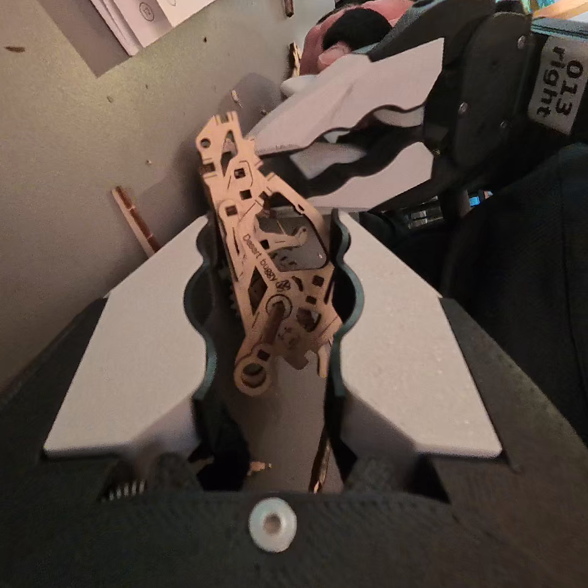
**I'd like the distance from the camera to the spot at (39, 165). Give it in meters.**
0.100 m, roughly.

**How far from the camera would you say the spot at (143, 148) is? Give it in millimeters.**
About 135 mm.

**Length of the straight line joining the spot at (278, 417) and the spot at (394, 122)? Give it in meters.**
Roughly 0.160 m.

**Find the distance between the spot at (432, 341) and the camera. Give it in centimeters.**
Its depth is about 8.3 cm.

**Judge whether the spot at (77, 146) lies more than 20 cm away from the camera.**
No

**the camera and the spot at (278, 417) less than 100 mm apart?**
No

